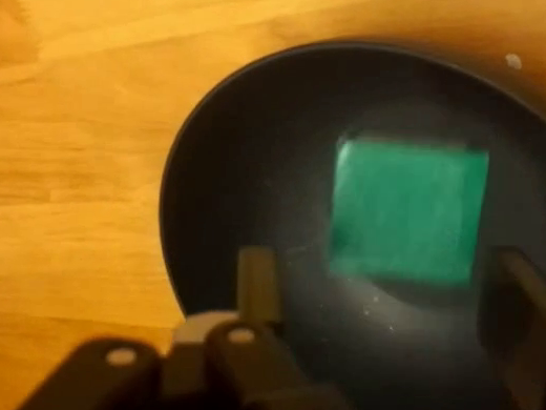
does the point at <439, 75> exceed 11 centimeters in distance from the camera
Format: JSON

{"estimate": true}

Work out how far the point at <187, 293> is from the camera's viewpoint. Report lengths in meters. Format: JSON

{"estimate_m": 0.304}

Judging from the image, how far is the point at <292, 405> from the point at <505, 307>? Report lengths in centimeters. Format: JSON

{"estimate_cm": 7.4}

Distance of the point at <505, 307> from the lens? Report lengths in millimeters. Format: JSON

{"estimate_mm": 156}

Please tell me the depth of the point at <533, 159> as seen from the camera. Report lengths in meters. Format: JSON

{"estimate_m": 0.269}

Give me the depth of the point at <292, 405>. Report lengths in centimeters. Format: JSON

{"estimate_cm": 9.7}

